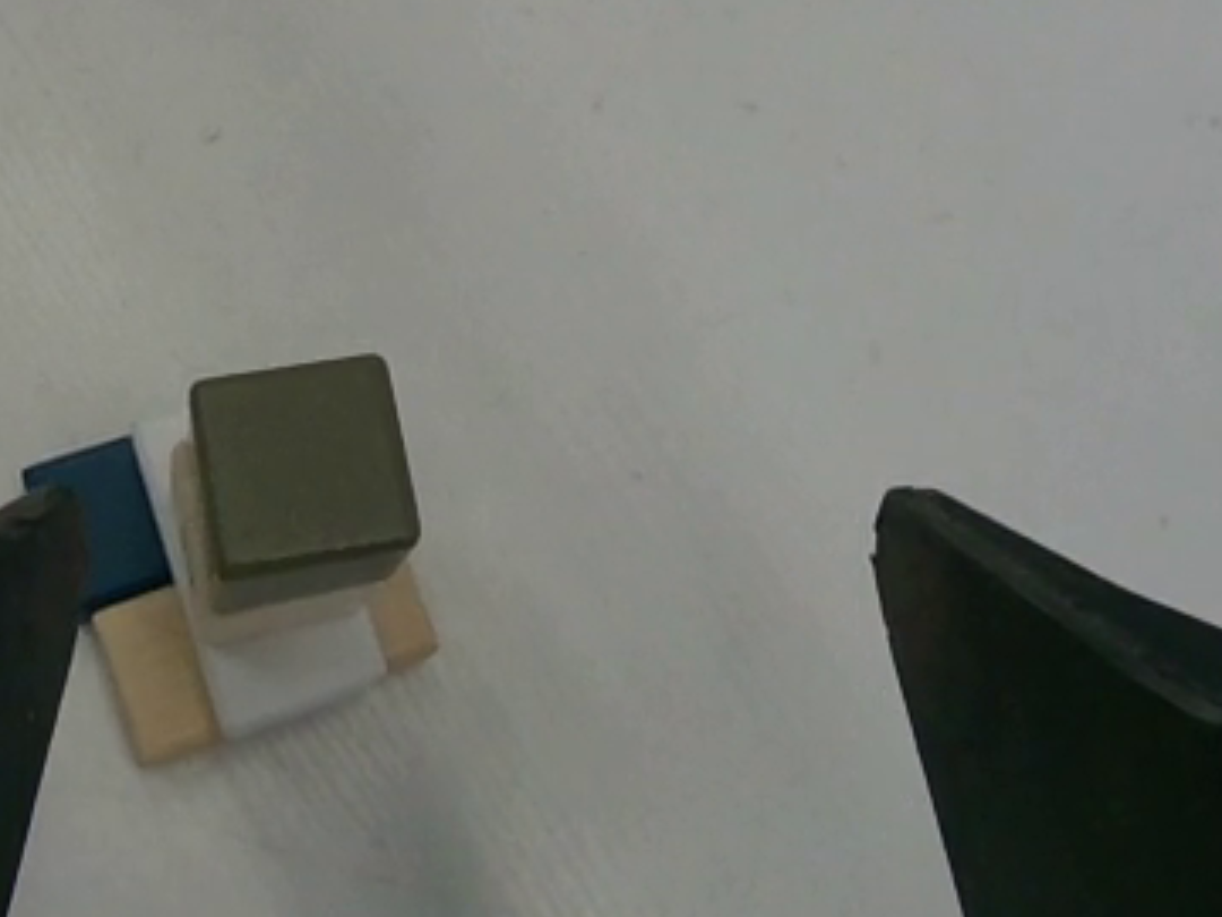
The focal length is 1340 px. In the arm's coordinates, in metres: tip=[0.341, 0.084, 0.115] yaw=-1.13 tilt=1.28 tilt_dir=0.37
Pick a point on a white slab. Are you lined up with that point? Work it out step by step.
White slab: at (269, 680)
Spot straight below the gripper: (404, 588)
Offset right in the image ≈ -0.016 m
Offset up in the image ≈ -0.009 m
Image right, in the arm's axes = (cos(yaw), sin(yaw)) = (cos(-1.13), sin(-1.13)) = (0.427, -0.904)
Image up, in the arm's axes = (-sin(yaw), cos(yaw)) = (0.904, 0.427)
Move = offset right * image right + offset up * image up = -0.016 * (0.427, -0.904) + (-0.009) * (0.904, 0.427) = (-0.015, 0.011) m
Goal = tip + move = (0.341, 0.084) + (-0.015, 0.011) = (0.326, 0.095) m
Distance to move = sqrt((-0.015)^2 + 0.011^2) = 0.019 m
Lined up (within 0.02 m)? 0.019 < 0.02, so yes
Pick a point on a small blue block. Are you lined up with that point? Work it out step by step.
Small blue block: at (127, 562)
Spot straight below the gripper: (404, 588)
Offset right in the image ≈ -0.044 m
Offset up in the image ≈ 0.013 m
Image right, in the arm's axes = (cos(yaw), sin(yaw)) = (cos(-1.13), sin(-1.13)) = (0.427, -0.904)
Image up, in the arm's axes = (-sin(yaw), cos(yaw)) = (0.904, 0.427)
Move = offset right * image right + offset up * image up = -0.044 * (0.427, -0.904) + 0.013 * (0.904, 0.427) = (-0.007, 0.045) m
Goal = tip + move = (0.341, 0.084) + (-0.007, 0.045) = (0.334, 0.129) m
Distance to move = sqrt((-0.007)^2 + 0.045^2) = 0.046 m
Lined up (within 0.02 m)? 0.046 >= 0.02, so no
